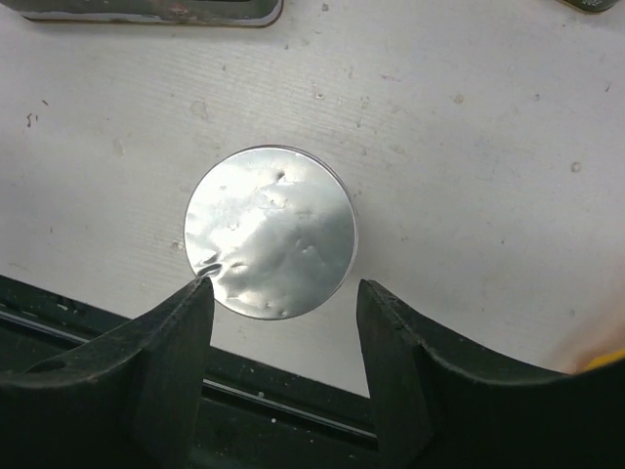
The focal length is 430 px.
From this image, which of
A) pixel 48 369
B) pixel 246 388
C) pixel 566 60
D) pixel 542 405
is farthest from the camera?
pixel 246 388

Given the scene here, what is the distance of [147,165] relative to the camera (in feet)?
0.87

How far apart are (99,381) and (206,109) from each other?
0.22m

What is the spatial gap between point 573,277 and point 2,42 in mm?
385

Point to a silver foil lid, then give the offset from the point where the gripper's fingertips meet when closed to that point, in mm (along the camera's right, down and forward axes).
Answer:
(271,232), offset (-9, -19, 48)

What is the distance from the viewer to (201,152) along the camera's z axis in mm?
261

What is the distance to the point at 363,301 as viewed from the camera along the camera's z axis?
0.439 ft

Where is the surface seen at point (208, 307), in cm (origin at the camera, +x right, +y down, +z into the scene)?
(-3.4, 2.4, 13.6)

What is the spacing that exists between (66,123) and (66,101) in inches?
0.55

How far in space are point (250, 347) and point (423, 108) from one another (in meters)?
0.18

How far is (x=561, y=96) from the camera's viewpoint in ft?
0.81

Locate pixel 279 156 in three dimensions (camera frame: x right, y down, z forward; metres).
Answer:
(-0.015, -0.035, 0.192)

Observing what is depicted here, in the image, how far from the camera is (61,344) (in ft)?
0.94

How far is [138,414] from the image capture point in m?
0.07

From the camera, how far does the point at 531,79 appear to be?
0.25 m

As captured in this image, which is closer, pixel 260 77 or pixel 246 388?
pixel 260 77

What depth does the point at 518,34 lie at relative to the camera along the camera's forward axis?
0.800ft
